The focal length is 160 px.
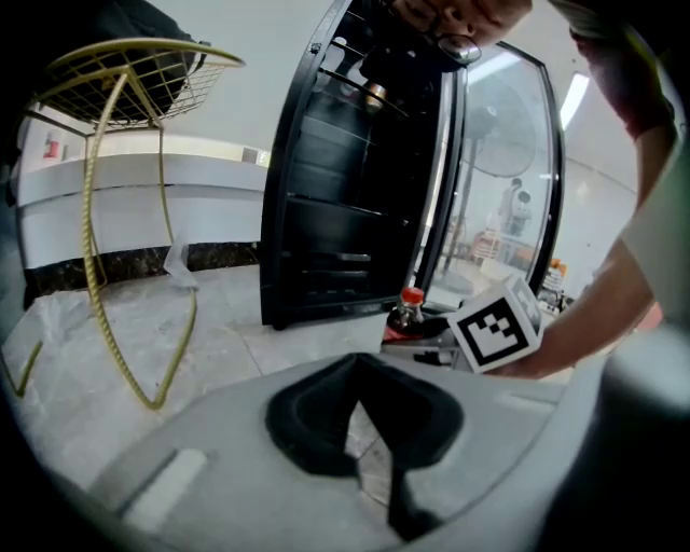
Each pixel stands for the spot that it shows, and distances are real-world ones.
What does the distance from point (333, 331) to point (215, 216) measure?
22.51 inches

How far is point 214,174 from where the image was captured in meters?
0.405

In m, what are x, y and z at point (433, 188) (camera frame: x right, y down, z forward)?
(0.221, -0.222, 0.368)

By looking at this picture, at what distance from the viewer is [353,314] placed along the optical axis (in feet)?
1.416

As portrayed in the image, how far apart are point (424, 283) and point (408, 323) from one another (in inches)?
7.78

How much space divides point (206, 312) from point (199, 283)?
174mm

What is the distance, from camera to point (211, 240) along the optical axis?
1.594 ft

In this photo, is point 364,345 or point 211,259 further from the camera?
point 211,259

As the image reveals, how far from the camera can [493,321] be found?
0.341ft

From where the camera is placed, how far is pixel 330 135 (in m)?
0.461

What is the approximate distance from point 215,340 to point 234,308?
112mm

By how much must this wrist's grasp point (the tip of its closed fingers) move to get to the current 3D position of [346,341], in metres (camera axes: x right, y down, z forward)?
(-0.014, 0.093, 0.222)

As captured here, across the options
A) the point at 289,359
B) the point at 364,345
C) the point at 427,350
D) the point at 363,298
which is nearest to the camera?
the point at 427,350

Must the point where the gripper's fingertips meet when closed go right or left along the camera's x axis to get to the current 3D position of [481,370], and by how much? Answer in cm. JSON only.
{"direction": "right", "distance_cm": 10.8}

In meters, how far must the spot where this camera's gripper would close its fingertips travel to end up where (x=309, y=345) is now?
0.226

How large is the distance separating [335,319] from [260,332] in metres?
0.178

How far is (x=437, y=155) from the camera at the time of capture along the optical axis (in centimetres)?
33.9

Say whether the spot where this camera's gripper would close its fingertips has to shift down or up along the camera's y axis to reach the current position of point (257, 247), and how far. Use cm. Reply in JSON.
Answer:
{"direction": "up", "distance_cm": 16.0}

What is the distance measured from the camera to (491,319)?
0.347 ft

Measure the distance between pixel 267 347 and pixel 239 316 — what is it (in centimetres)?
12.2

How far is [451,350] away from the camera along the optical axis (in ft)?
0.477

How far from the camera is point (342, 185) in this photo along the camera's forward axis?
0.564 metres

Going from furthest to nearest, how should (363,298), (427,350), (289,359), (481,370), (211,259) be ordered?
(211,259) → (363,298) → (289,359) → (427,350) → (481,370)

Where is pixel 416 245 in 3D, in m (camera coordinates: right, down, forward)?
(0.181, -0.075, 0.416)

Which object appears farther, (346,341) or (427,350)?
(346,341)

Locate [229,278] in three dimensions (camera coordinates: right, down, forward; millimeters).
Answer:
(-403, 19, 471)

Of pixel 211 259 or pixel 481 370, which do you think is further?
pixel 211 259
